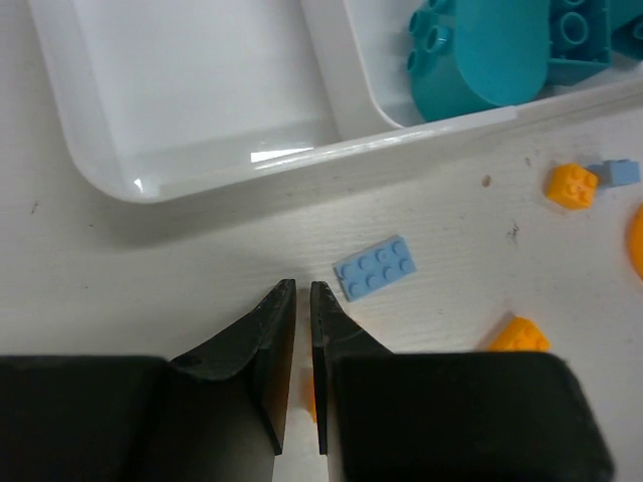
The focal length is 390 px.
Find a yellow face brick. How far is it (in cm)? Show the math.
Position in the image: (573, 188)
Edge pixels: (566, 206), (579, 166)
Size in the image = sqrt((579 - 566)^2 + (206 - 166)^2) = 42 px
True size: about 1.9 cm
Distance = focal length * true size / size in the image = 390 * 1.9 / 42 = 17.6 cm
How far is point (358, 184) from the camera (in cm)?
16.2
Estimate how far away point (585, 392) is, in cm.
18.6
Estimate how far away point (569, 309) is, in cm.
18.5
